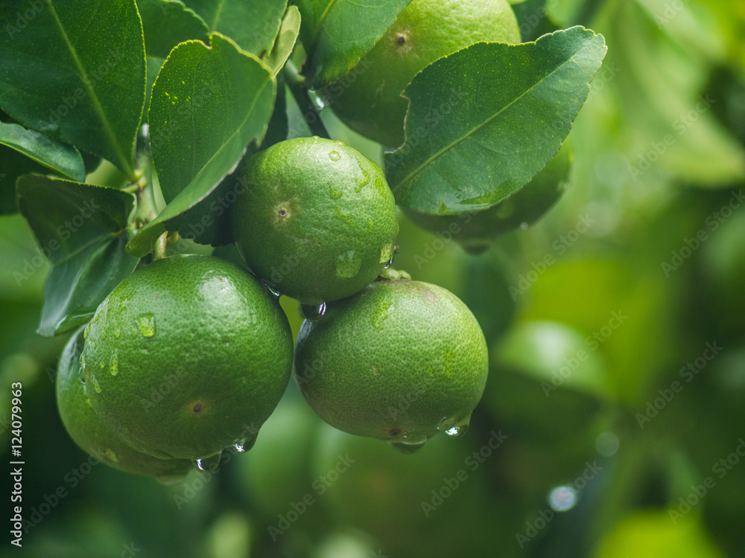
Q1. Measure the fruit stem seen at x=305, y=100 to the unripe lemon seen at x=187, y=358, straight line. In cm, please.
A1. 8.5 centimetres

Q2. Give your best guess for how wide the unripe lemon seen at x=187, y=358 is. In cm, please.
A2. 4.6 centimetres

